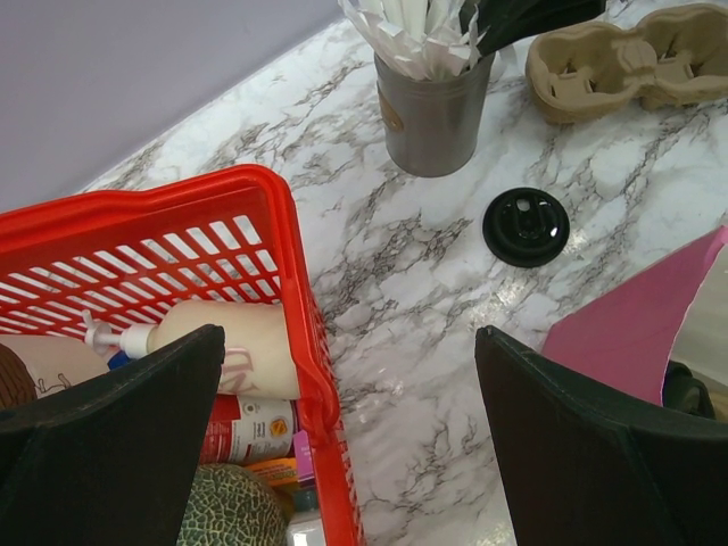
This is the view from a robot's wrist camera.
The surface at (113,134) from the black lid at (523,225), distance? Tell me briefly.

roughly 49.4 cm

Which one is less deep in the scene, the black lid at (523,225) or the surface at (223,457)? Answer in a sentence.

The surface at (223,457) is closer.

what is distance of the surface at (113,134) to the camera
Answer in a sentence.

The camera is 53.9 cm from the surface at (113,134).

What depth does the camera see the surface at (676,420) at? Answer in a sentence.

The surface at (676,420) sits about 7.1 cm away.

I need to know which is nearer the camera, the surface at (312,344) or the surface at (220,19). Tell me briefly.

The surface at (312,344), I think.

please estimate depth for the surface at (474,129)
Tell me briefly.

Somewhere near 45.6 cm.

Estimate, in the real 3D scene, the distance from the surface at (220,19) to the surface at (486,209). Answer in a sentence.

The distance is about 37.1 cm.

